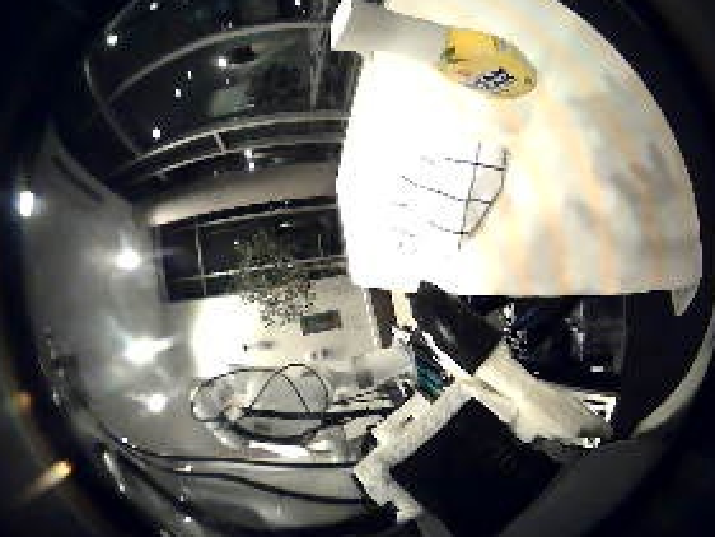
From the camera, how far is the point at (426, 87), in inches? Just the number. 12.2
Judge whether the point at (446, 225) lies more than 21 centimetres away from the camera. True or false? true
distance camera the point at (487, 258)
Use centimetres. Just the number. 29.1
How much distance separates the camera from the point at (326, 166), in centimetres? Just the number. 283.6
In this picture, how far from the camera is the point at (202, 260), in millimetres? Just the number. 2923
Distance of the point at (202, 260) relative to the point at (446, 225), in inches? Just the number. 154.4
